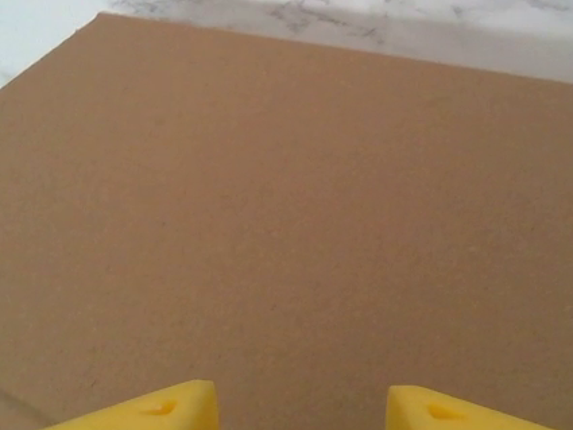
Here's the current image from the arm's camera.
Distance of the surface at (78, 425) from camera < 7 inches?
Yes
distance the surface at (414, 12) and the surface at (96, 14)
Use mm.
Approx. 194 millimetres
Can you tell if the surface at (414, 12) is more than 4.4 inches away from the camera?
Yes
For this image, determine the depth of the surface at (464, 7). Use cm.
Approx. 24.3 centimetres
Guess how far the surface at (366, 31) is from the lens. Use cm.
Approx. 25.9 centimetres
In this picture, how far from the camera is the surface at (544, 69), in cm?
Approx. 22.6 centimetres
